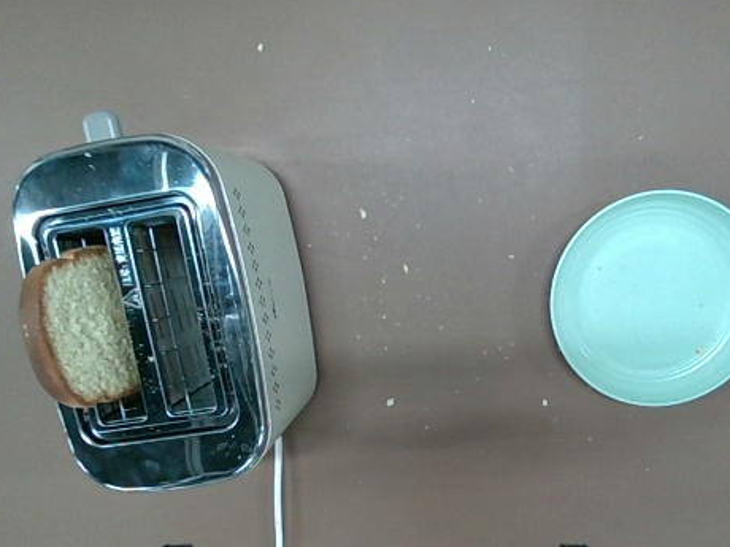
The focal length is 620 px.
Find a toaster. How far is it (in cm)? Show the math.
Location: (192, 222)
Opposite edges: (130, 137), (211, 481)
Size in the image = sqrt((211 - 130)^2 + (481 - 137)^2) = 353 px
Physical size: about 24.2 cm
Distance from the camera = focal length * physical size / size in the image = 620 * 24.2 / 353 = 42.5 cm
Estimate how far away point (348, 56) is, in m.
0.558
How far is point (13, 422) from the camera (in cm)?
63.7
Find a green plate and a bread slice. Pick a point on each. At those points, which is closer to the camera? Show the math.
Green plate: at (660, 290), depth: about 57.2 cm
Bread slice: at (80, 346), depth: about 40.3 cm
Depths: 40.3 < 57.2
Answer: bread slice
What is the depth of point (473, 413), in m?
0.607
